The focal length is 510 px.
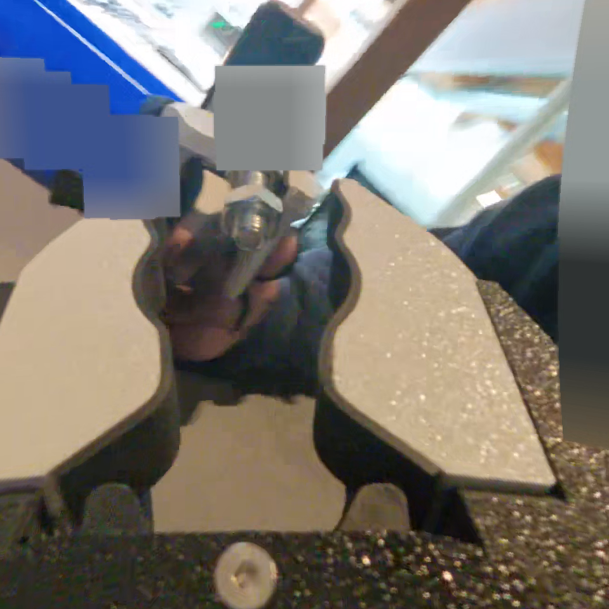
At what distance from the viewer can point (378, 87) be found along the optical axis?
182.9cm

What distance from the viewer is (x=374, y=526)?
0.201 feet

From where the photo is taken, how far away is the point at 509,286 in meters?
0.38

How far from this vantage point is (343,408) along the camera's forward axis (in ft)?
0.24

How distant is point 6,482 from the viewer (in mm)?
61

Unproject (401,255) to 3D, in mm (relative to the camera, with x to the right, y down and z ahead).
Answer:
(18, -11, 100)

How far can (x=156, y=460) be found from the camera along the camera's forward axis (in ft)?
0.24

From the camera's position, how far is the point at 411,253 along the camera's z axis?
0.332 ft

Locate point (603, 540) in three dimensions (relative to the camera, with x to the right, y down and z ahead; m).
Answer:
(0.032, 0.024, 0.064)

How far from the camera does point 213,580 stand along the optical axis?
5.3cm

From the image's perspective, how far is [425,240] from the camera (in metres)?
0.11
